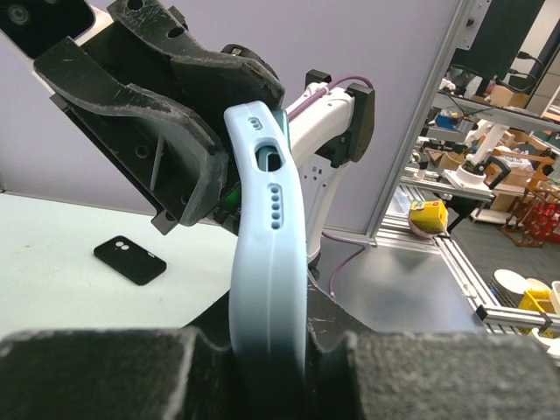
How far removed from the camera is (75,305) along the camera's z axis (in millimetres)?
606

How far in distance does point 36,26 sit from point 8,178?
92.4 cm

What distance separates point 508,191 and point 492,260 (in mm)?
754

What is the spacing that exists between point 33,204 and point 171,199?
86.1 cm

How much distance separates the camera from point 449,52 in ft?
2.386

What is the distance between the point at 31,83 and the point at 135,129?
0.819m

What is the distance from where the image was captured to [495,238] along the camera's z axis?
287.9 centimetres

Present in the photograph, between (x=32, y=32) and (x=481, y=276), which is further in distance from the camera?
(x=481, y=276)

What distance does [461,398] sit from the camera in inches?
1.12

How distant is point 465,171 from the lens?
138.0 centimetres

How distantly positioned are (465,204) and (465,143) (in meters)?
0.316

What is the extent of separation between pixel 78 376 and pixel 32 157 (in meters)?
1.040

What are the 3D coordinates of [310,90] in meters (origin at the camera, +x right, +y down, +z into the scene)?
(0.033, -0.149, 0.417)

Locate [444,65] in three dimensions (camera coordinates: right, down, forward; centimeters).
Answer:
(35.3, -32.2, 74.0)

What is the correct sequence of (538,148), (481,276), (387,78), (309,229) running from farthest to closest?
(538,148), (481,276), (387,78), (309,229)

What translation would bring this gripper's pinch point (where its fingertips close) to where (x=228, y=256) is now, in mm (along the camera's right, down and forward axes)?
(-125, 86, 649)

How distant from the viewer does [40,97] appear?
30.52 inches

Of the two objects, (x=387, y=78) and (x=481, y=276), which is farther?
(x=481, y=276)

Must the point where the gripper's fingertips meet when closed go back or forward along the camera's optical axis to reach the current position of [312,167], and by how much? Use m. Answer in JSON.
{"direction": "forward", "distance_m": 0.371}

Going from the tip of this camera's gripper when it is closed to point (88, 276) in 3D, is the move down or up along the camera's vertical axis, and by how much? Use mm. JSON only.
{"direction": "down", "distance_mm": 108}

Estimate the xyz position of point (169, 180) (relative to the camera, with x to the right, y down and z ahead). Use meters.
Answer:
(-0.052, -0.014, 0.156)

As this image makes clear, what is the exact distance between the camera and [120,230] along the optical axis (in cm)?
79.9

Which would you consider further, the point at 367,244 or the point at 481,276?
the point at 481,276

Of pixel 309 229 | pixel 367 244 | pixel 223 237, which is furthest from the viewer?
pixel 367 244

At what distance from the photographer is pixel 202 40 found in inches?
28.49

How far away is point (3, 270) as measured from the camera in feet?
2.093

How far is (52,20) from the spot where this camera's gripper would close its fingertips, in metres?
0.168
